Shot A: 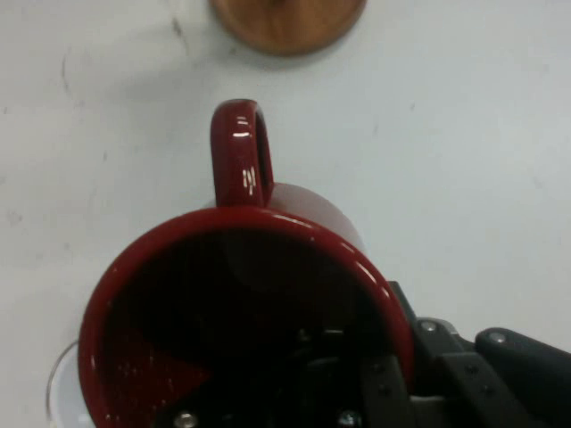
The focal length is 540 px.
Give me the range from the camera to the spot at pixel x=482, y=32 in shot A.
Maybe 17.9 inches.
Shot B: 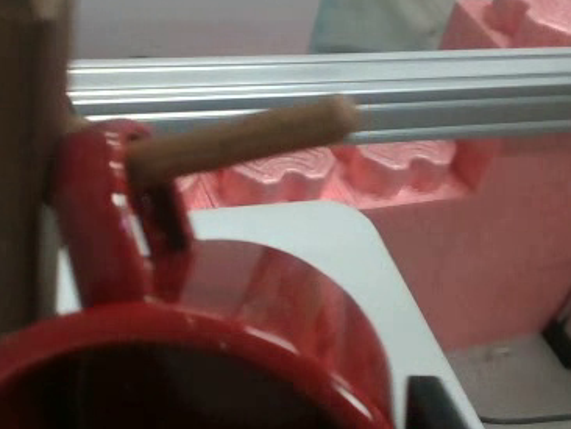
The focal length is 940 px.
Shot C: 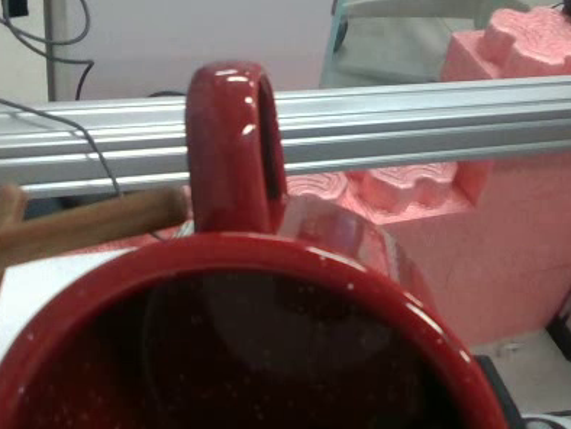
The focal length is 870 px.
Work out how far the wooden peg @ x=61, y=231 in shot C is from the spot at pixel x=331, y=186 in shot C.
32.6 inches
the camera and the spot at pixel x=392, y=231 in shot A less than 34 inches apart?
yes
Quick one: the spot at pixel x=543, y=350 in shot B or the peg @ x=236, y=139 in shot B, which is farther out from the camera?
The spot at pixel x=543, y=350 in shot B sits farther back.
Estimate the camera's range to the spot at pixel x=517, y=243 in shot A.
About 16.0 inches from the camera.
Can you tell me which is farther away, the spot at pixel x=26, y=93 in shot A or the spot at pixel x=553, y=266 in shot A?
The spot at pixel x=26, y=93 in shot A is the farther one.
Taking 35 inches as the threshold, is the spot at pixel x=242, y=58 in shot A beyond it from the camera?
no
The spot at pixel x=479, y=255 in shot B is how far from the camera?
The depth is 46.6 inches.
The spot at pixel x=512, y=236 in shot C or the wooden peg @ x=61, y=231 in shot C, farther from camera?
That would be the spot at pixel x=512, y=236 in shot C.
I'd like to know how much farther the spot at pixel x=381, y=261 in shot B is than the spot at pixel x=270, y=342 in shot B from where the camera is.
Around 17.1 inches, I think.
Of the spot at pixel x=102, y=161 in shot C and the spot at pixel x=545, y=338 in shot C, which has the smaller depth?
Closer: the spot at pixel x=102, y=161 in shot C
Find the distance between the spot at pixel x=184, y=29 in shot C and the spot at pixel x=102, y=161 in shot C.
10.3 inches
